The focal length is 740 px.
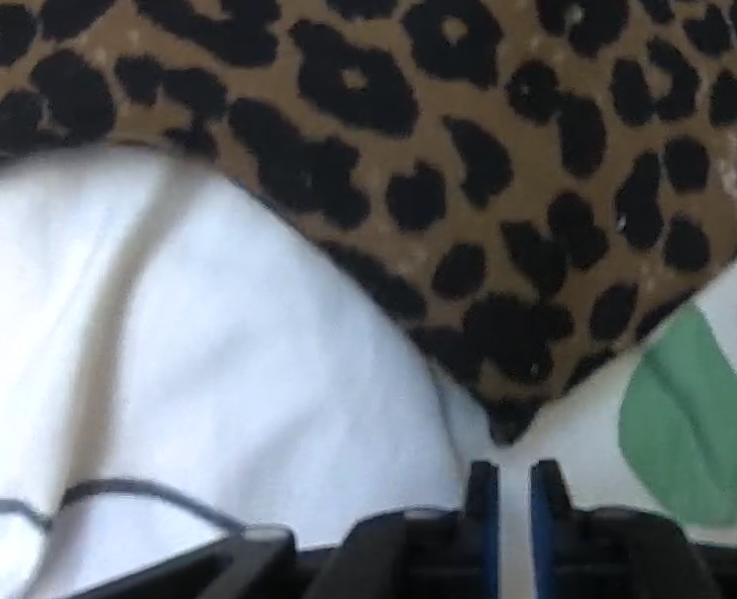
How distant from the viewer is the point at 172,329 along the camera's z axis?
17.9 centimetres

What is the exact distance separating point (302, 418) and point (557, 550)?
0.330 feet

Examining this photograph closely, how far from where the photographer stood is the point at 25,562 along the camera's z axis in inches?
6.21

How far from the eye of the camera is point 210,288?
181 millimetres

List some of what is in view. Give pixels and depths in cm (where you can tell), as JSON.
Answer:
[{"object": "white printed duvet", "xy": [20, 301], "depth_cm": 16.7}, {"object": "leopard-print garment", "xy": [466, 4]}]

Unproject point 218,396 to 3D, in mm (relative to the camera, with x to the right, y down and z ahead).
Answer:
(-38, 24, 180)

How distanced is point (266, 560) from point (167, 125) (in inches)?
4.58

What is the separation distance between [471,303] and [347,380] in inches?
1.46

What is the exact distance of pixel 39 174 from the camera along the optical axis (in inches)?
6.61

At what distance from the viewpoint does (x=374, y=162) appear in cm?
17.7

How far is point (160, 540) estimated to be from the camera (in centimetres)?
17.1

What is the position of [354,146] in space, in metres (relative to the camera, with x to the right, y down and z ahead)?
(-0.004, -0.037, 0.177)

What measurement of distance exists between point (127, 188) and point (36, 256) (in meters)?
0.029

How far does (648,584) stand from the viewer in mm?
75

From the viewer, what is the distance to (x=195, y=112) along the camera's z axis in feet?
0.561
